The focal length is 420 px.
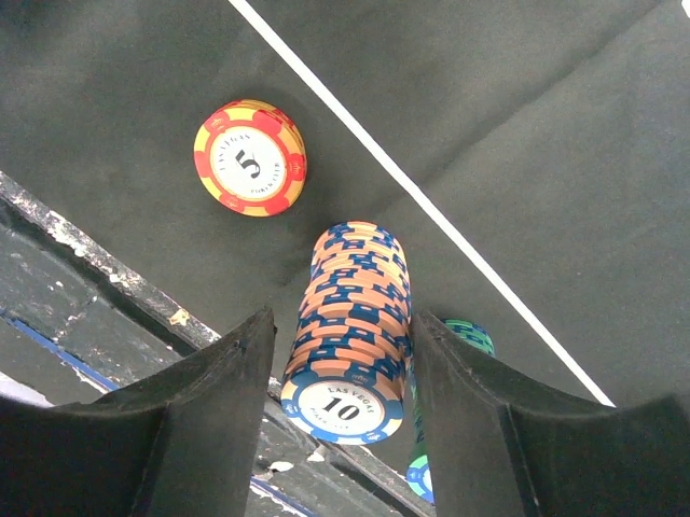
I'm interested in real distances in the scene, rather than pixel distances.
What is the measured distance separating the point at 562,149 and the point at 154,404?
0.146m

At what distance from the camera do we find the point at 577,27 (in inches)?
4.95

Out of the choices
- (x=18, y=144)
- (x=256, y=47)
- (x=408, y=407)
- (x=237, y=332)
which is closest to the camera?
(x=237, y=332)

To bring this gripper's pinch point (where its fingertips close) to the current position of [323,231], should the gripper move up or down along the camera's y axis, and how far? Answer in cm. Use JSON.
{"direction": "up", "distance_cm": 3.3}

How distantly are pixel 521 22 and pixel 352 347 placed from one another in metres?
0.111

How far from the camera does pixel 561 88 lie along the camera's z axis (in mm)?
136

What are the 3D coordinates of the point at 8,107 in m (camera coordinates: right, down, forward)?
(-0.135, -0.062, 0.168)

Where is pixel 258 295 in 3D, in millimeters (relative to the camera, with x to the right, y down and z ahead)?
(-42, 16, 205)

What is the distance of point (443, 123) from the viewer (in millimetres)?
147

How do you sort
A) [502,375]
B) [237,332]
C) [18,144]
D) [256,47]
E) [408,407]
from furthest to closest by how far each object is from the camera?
1. [408,407]
2. [18,144]
3. [256,47]
4. [237,332]
5. [502,375]

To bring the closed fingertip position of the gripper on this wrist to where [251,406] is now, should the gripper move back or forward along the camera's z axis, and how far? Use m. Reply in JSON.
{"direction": "back", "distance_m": 0.037}

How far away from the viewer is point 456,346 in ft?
0.350

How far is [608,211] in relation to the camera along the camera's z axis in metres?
0.156

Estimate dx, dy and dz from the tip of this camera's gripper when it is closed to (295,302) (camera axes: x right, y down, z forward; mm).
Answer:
(-22, -1, 55)

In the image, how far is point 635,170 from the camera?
14.6 centimetres

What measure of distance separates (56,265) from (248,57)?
0.526ft

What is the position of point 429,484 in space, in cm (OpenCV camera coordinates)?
(3.1, 8.0, 15.2)

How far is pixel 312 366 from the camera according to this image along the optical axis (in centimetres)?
12.7

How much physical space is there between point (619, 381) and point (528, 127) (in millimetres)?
139

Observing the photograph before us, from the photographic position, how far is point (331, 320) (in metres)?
0.134

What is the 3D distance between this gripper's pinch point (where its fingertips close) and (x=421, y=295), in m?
0.055

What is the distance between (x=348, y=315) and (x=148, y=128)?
0.357 feet

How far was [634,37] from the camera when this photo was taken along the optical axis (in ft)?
0.410

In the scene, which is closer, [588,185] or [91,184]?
[588,185]

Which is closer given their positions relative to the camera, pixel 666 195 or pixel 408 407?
pixel 666 195

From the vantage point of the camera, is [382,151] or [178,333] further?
[178,333]

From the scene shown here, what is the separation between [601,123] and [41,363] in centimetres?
32.5
